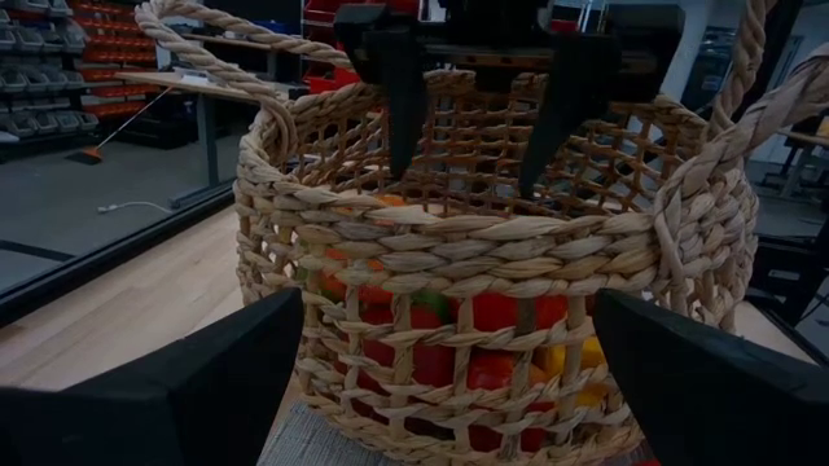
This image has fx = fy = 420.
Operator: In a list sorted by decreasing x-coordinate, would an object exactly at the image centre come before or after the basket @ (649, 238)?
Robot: After.
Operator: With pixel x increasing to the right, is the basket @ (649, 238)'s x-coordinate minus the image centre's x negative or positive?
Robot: Positive.
